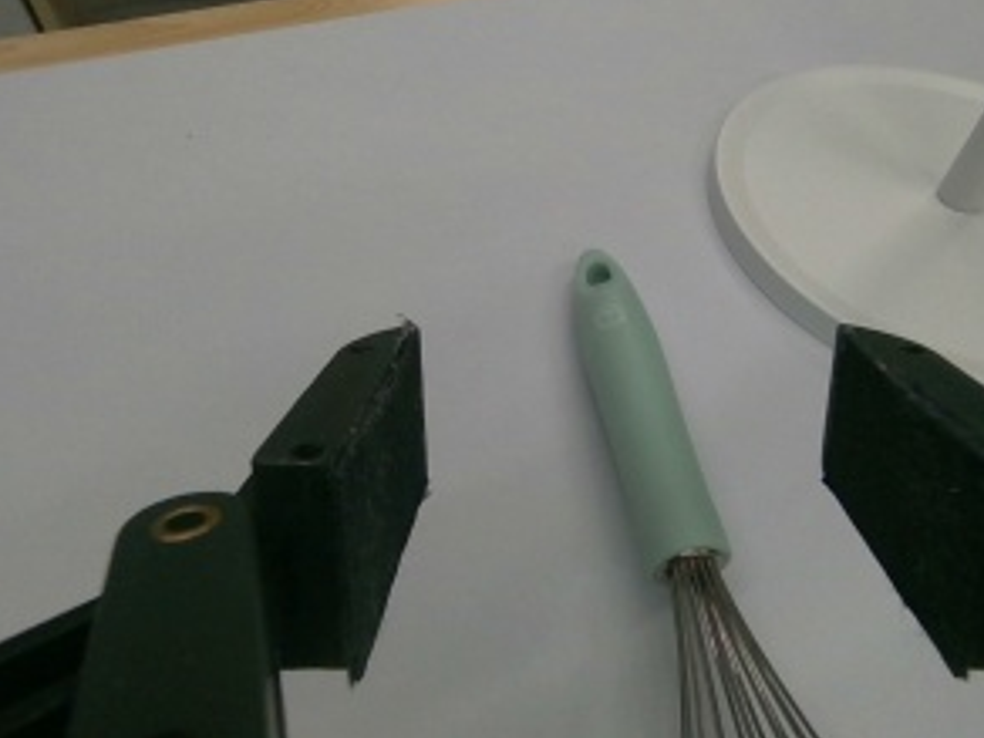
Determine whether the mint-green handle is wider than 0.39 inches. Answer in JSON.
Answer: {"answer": true}
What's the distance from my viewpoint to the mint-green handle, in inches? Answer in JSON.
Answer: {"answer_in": 7.2}
